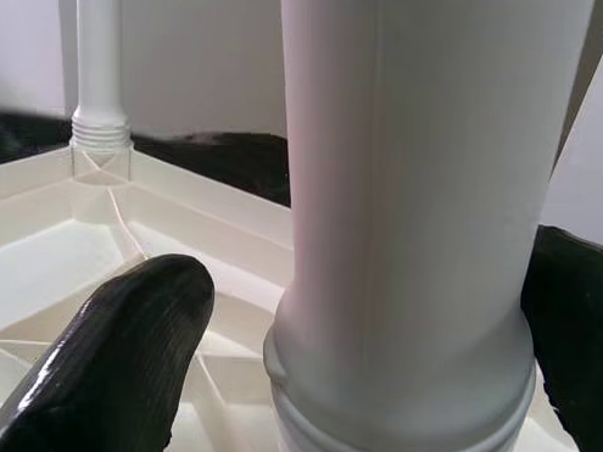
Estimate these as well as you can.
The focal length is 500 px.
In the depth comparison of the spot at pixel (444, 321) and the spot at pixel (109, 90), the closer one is the spot at pixel (444, 321).
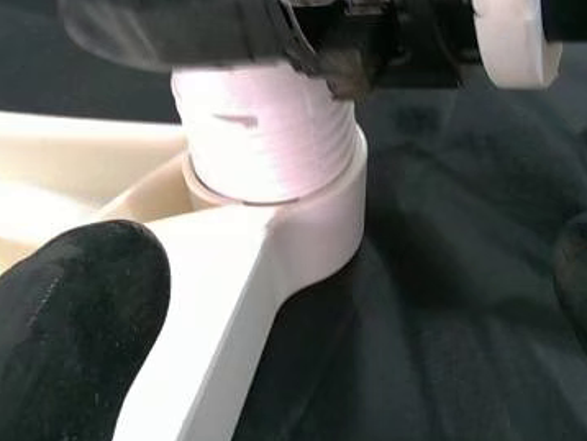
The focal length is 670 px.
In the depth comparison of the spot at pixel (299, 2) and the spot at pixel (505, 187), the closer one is the spot at pixel (299, 2).
